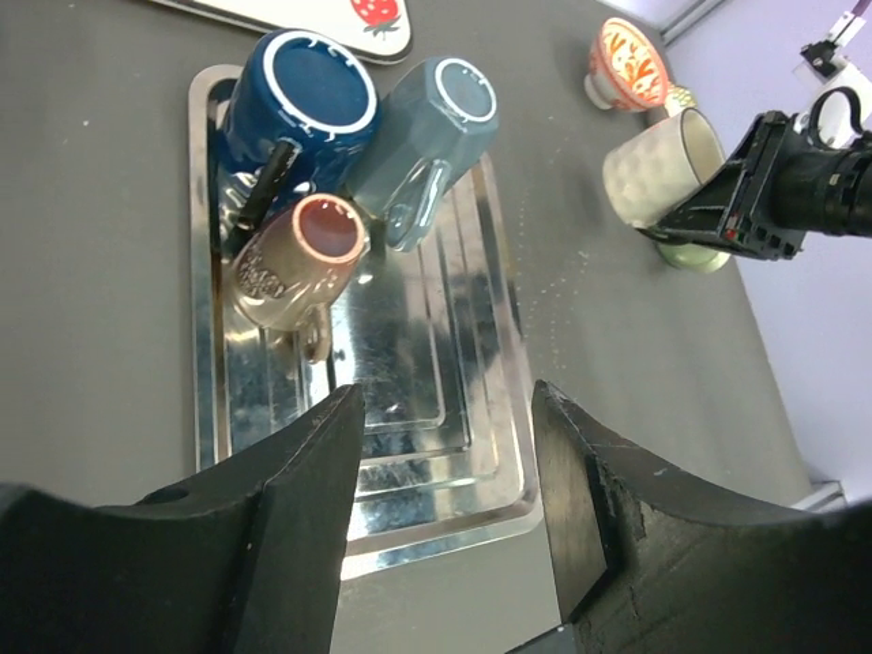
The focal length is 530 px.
Which border of the image, left or right, is farther from the cream mug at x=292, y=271?
Answer:
Right
If this photo were rotated 180 degrees, would the cream mug end up left of centre?
Answer:
No
